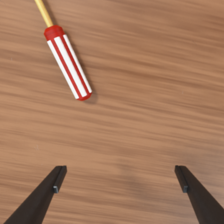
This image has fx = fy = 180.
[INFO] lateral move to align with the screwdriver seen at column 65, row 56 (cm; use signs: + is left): +5
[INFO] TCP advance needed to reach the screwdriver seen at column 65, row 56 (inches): 3
